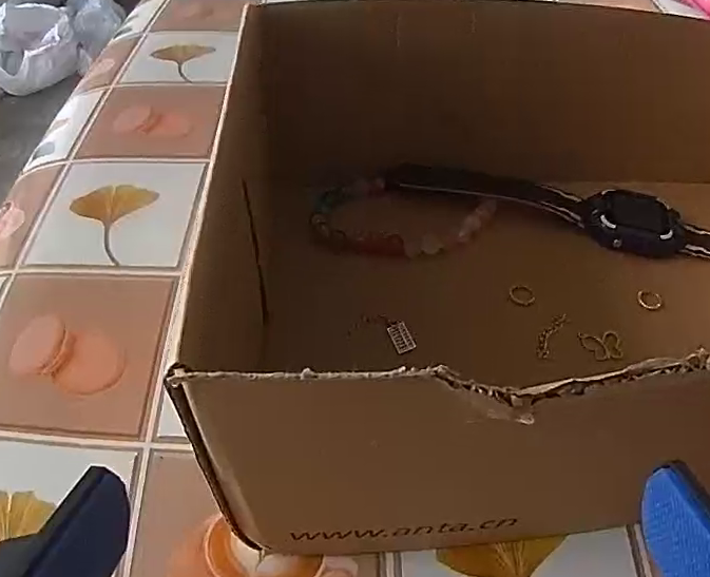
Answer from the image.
How far is the spot at pixel (x=202, y=180) from where the picture was taken in metres? Roughly is fine.
0.38
Does the spot at pixel (x=186, y=216) fall at a range of less than 0.69 meters from the camera? Return a boolean.
true
What's the straight distance from the spot at pixel (x=202, y=180) over to the spot at pixel (x=439, y=400) in metres? Roughly is fine.
0.27
